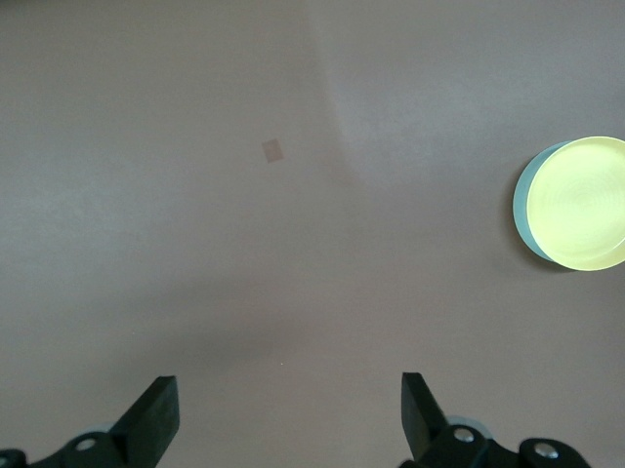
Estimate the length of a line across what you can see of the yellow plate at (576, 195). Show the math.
True size ≈ 18.3 cm
Edge pixels: (576, 140), (576, 268)
Size in pixels = 268 − 140 = 128 px
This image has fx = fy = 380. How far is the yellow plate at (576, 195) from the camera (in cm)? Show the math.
Depth = focal length × true size / size in pixels = 380 × 18.3 / 128 = 54.3 cm
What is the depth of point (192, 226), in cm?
55.1
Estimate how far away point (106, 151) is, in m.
0.540
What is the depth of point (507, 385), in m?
0.579
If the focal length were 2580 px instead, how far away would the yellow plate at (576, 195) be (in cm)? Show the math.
Depth = focal length × true size / size in pixels = 2580 × 18.3 / 128 = 368.9 cm
